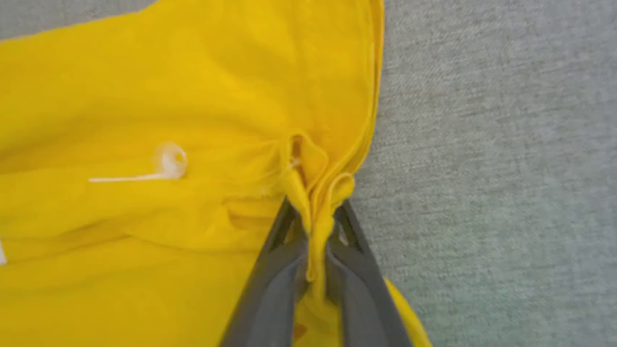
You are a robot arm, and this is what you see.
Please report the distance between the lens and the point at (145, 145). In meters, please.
Roughly 0.110 m from the viewpoint.
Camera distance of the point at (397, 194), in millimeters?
It's about 105 mm away.
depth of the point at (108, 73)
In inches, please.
It's about 4.1 in away.
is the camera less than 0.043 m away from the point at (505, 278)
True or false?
false
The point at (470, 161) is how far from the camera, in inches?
The point at (470, 161) sits about 4.0 in away.
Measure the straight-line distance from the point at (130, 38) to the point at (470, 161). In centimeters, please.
Best guess: 10.5 cm.
